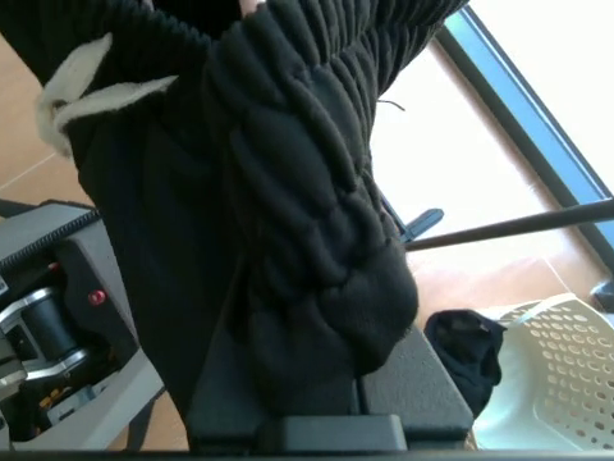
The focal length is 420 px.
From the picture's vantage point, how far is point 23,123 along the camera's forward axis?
40.52 inches

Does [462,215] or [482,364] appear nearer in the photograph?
[482,364]

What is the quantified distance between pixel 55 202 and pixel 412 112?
95.6 centimetres

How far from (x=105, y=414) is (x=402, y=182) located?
36.19 inches

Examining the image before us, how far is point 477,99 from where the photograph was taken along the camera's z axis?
4.104 feet

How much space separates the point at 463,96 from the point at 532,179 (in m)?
0.314

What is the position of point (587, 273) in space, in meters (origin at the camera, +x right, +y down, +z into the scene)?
(0.809, 0.124, 1.265)

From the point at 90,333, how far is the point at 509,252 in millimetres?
1114

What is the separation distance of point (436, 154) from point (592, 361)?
64.0 centimetres

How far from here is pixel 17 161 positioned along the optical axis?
1.016 m

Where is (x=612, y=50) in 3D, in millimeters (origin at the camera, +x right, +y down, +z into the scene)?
(783, -464, 1132)

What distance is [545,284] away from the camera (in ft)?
4.068

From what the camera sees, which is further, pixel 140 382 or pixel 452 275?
pixel 452 275

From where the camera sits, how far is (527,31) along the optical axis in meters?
1.239

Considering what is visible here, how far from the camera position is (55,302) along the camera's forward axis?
2.652 feet

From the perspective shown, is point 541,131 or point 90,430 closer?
point 90,430

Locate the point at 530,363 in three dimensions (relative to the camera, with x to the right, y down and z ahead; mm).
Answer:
(567, 338, 1103)

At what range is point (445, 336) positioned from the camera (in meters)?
0.946

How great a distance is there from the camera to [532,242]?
1.248m

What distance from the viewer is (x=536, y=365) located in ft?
3.621

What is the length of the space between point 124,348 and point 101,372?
0.129 metres
